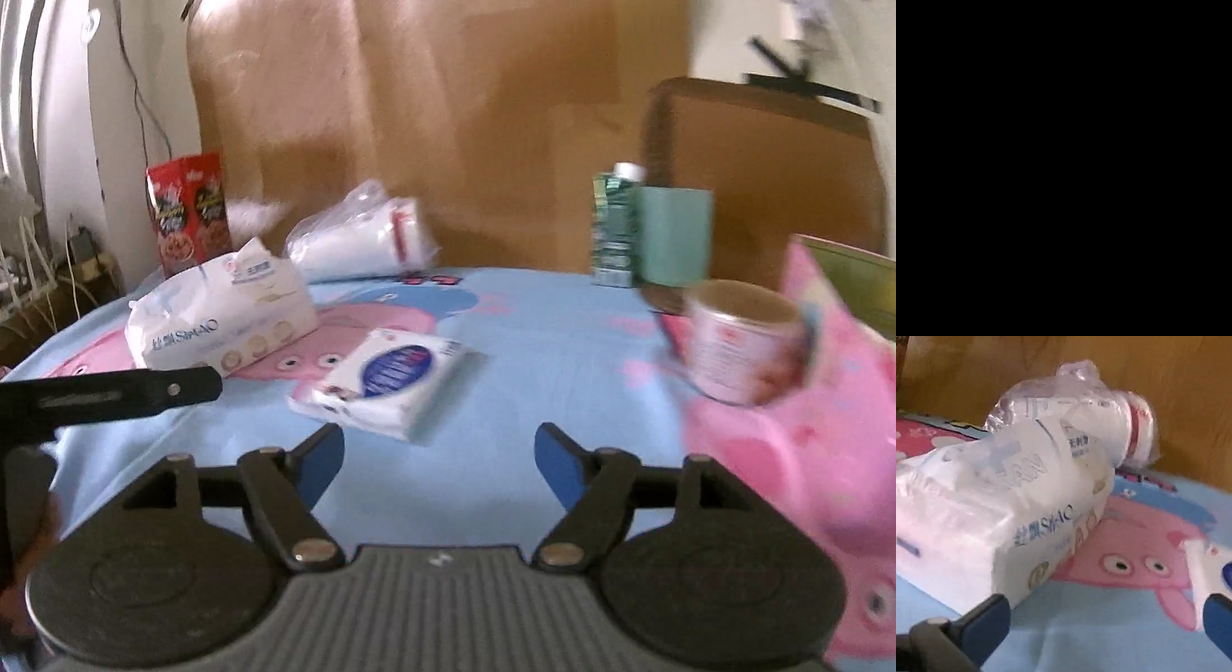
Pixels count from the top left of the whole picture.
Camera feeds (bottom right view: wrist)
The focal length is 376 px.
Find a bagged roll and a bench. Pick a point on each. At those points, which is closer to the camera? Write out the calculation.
Bagged roll: pixel (1102, 418), depth ≈ 38.1 cm
Bench: pixel (1128, 670), depth ≈ 16.6 cm
Comparison: 16.6 < 38.1
Answer: bench
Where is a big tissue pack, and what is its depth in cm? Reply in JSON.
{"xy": [986, 514], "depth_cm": 14.4}
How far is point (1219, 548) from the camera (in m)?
0.28
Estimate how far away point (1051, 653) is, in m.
0.16
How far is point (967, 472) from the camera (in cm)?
15.0
